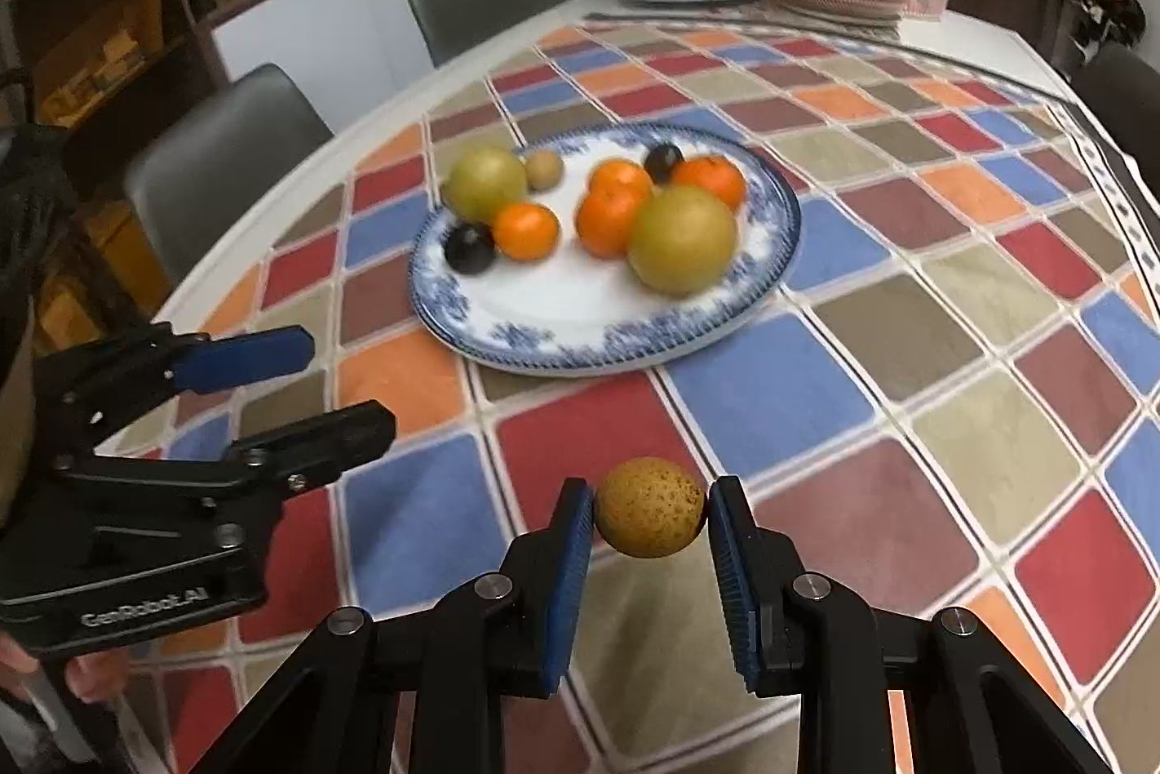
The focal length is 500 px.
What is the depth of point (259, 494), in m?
0.089
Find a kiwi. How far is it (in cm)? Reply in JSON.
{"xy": [542, 168], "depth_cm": 29.4}
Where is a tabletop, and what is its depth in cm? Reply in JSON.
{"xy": [954, 317], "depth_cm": 21.9}
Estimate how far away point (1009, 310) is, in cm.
21.9
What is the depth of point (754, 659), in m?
0.068
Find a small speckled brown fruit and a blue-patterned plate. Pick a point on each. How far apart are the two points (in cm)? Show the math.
Small speckled brown fruit: pixel (649, 506), depth ~ 11.2 cm
Blue-patterned plate: pixel (562, 341), depth ~ 21.5 cm
Offset across the image ~ 5.5 cm
Depth offset = 21.5 - 11.2 = 10.3 cm
Distance = sqrt(offset across the image**2 + depth offset**2) = sqrt(5.5**2 + 10.3**2) = 11.7 cm
